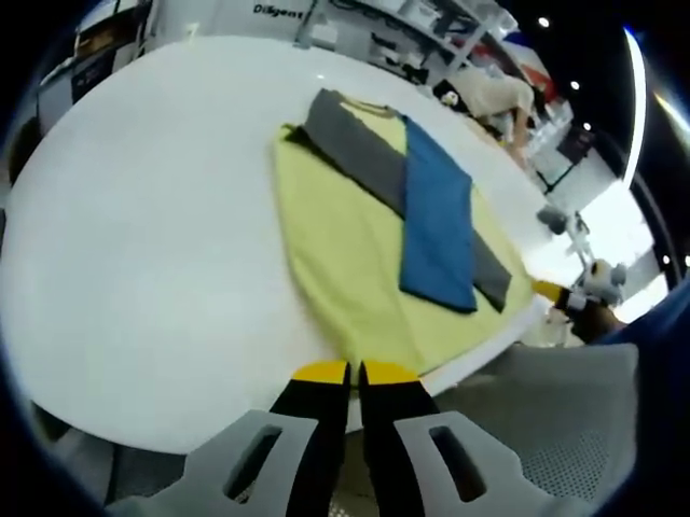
* **depth at pixel x=457, y=226:** 10 inches
* **depth at pixel x=291, y=253:** 6 inches
* **depth at pixel x=487, y=186:** 17 inches
* **depth at pixel x=415, y=159:** 12 inches
